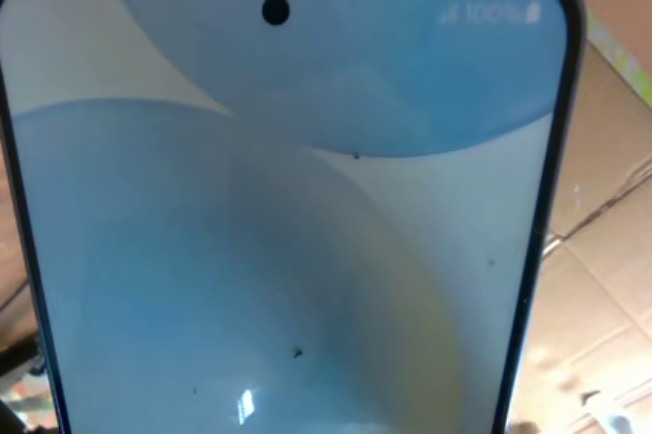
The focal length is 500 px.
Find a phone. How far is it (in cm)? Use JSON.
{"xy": [281, 155], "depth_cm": 7.0}
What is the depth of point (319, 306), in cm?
7.8
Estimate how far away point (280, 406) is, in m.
0.084
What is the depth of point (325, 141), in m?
0.069
